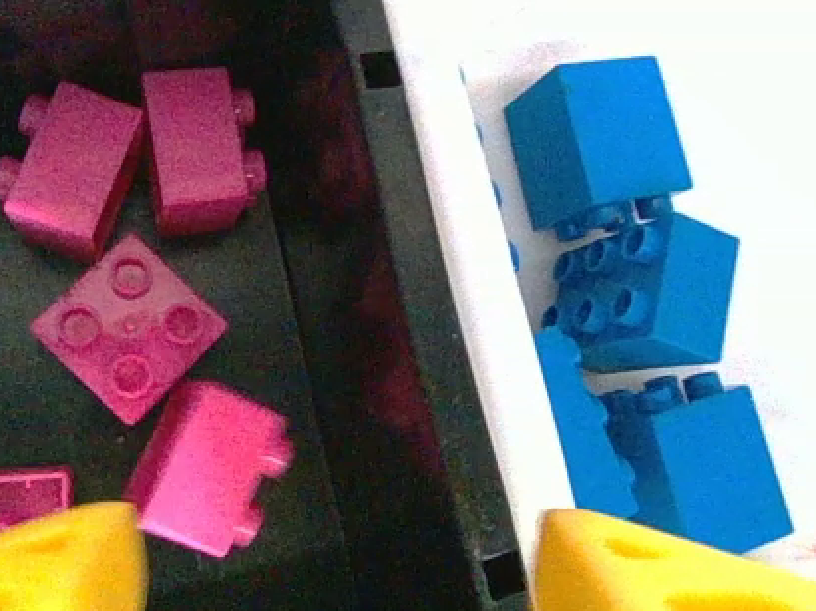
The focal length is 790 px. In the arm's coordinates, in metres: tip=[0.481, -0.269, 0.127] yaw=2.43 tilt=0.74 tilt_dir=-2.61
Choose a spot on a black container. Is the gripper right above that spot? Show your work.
Black container: pixel (405, 275)
Going straight down, the gripper lands at: (235, 505)
Offset right in the image ≈ 0.021 m
Offset up in the image ≈ 0.040 m
Image right, in the arm's axes = (cos(yaw), sin(yaw)) = (cos(2.43), sin(2.43)) = (-0.757, 0.653)
Image up, in the arm's axes = (-sin(yaw), cos(yaw)) = (-0.653, -0.757)
Move = offset right × image right + offset up × image up = 0.021 × (-0.757, 0.653) + 0.040 × (-0.653, -0.757) = (-0.042, -0.017) m
New position = tip + move = (0.481, -0.269) + (-0.042, -0.017) = (0.439, -0.286) m
Distance to move = √((-0.042)² + (-0.017)²) = 0.045 m
Lined up (within 0.02 m)? 0.045 ≥ 0.02, so no
